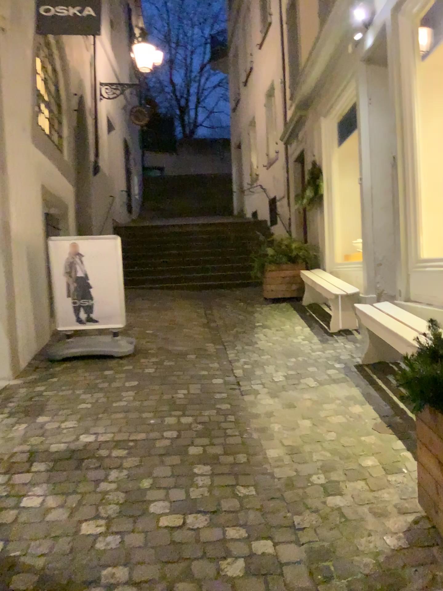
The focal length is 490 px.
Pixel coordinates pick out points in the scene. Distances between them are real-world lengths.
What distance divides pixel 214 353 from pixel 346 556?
9.49 ft

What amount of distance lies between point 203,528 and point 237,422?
3.55ft

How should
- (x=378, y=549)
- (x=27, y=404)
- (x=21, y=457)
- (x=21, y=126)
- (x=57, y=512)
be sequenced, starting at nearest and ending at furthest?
(x=378, y=549) → (x=57, y=512) → (x=21, y=457) → (x=27, y=404) → (x=21, y=126)

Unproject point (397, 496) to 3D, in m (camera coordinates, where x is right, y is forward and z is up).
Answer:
(0.76, 2.13, -0.90)

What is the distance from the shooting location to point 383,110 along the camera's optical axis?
15.0ft

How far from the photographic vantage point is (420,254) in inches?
148

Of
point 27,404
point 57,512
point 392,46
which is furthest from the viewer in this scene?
point 392,46

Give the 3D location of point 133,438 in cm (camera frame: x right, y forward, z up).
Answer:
(-50, 282, -86)

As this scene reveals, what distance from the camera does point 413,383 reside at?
1.77 meters

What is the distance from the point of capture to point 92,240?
456 centimetres

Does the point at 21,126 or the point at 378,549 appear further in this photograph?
the point at 21,126

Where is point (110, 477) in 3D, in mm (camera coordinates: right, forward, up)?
(-536, 2396, -922)

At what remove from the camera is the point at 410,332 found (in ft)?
10.1

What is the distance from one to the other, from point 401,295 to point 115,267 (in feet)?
8.36

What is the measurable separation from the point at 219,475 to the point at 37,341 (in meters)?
2.60

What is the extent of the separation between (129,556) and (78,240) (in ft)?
10.6

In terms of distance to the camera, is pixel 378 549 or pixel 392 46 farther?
pixel 392 46

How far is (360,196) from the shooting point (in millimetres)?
4961

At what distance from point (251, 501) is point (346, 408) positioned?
1116mm

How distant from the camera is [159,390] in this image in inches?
144

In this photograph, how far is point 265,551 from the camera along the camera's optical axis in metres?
1.88

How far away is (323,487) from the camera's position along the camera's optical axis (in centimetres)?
227
